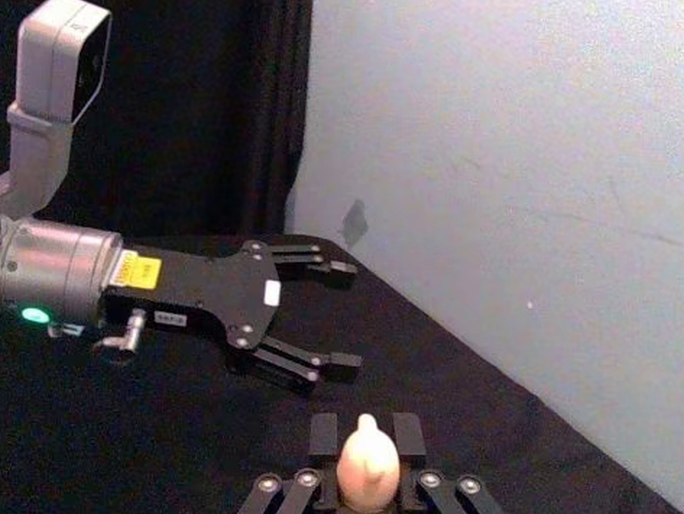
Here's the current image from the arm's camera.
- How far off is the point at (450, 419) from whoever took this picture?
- roughly 476 mm
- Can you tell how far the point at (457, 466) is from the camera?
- roughly 419 mm
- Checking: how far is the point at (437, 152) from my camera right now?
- roughly 643 mm
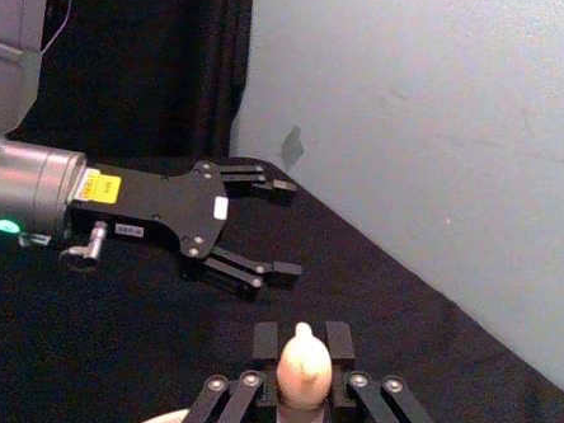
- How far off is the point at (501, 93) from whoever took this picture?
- roughly 459 mm
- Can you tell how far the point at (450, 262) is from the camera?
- roughly 532 mm
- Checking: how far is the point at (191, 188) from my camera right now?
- roughly 338 mm
